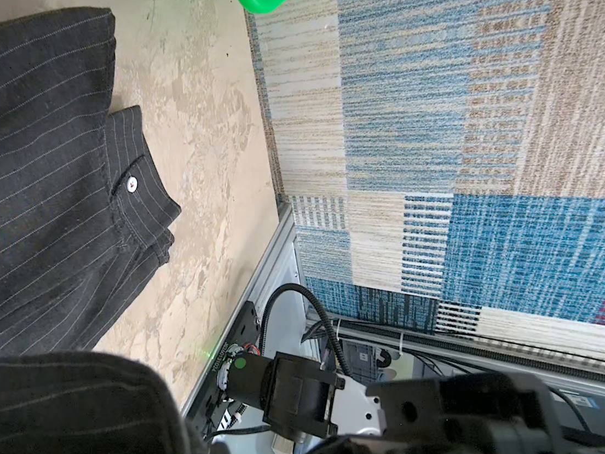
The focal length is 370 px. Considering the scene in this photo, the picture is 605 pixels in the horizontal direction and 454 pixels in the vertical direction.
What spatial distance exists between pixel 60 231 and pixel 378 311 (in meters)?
0.695

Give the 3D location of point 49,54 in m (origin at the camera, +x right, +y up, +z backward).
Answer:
(-0.136, 0.089, -0.176)

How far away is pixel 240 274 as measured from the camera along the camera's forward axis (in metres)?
0.514

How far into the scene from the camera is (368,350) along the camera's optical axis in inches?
32.68

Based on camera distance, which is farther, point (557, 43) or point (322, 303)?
point (322, 303)

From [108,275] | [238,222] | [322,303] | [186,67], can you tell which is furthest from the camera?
[322,303]

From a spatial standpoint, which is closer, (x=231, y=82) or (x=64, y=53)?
(x=64, y=53)

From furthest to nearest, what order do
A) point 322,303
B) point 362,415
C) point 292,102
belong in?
point 322,303 → point 292,102 → point 362,415

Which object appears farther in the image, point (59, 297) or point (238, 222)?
point (238, 222)

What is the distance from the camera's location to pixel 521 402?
0.416 ft

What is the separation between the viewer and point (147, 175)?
0.290 meters

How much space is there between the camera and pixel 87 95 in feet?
0.664

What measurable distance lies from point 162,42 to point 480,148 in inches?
16.46

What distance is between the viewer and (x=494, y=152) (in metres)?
0.554

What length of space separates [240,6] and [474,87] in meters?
0.292

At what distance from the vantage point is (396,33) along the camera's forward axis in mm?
498

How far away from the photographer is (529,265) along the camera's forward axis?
64.5cm

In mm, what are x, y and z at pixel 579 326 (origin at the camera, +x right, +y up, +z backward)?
(401, -147, -690)

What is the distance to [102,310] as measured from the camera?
24.7 cm

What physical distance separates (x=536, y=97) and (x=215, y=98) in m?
0.359

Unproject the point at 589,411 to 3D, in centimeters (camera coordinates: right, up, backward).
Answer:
(44.8, -28.7, -73.7)

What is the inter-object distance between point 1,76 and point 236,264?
1.204 feet

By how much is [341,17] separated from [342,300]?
0.501m
